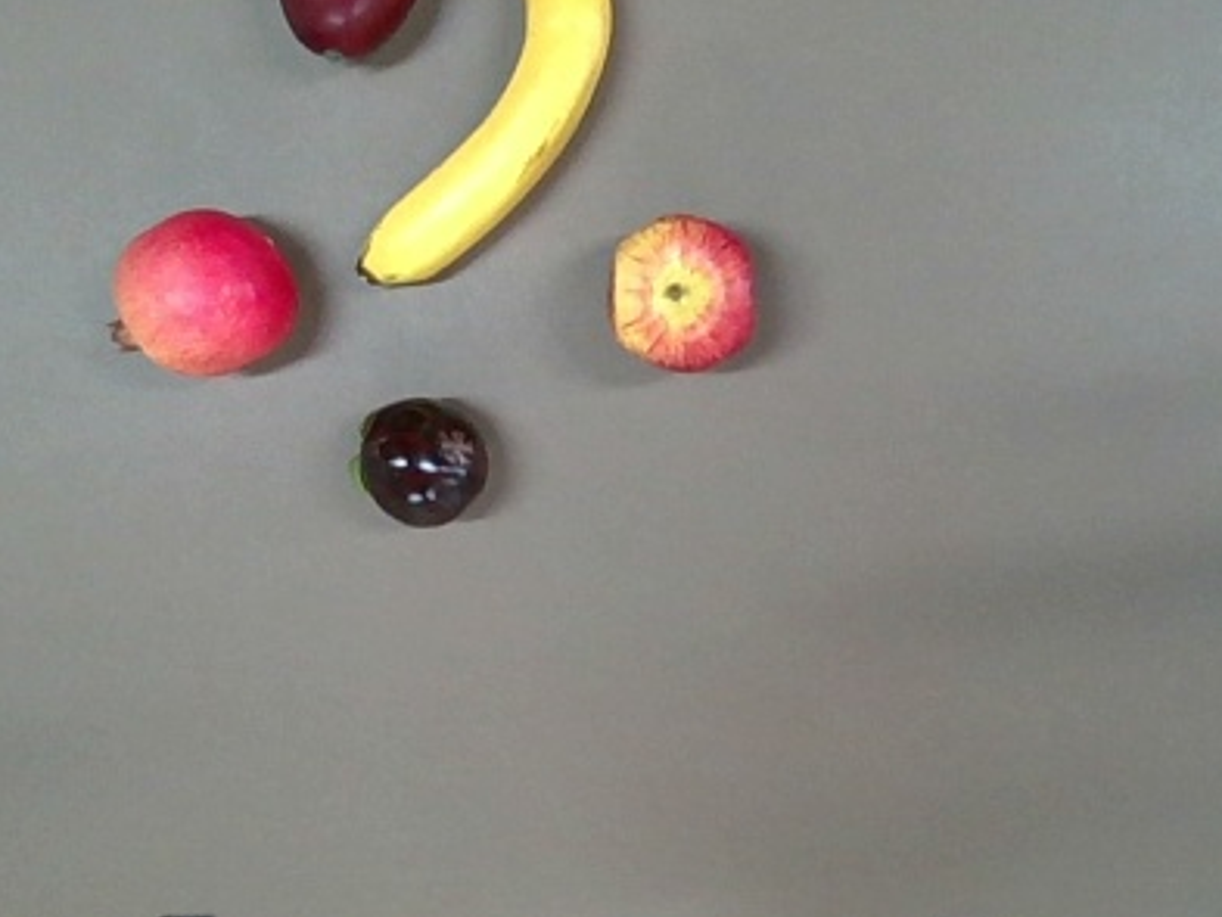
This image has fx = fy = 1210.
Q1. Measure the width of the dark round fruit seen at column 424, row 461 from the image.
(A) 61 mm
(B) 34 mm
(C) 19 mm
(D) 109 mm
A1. (A) 61 mm

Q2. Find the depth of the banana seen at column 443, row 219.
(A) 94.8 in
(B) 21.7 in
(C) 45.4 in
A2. (B) 21.7 in

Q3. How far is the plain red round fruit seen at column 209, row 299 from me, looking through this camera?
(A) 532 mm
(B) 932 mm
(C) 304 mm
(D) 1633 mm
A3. (A) 532 mm

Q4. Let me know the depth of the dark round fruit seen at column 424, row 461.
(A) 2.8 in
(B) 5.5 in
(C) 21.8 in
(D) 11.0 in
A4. (C) 21.8 in

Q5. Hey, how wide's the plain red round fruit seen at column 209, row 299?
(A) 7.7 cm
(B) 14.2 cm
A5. (A) 7.7 cm

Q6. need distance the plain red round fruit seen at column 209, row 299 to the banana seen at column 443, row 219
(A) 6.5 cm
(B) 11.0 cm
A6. (B) 11.0 cm

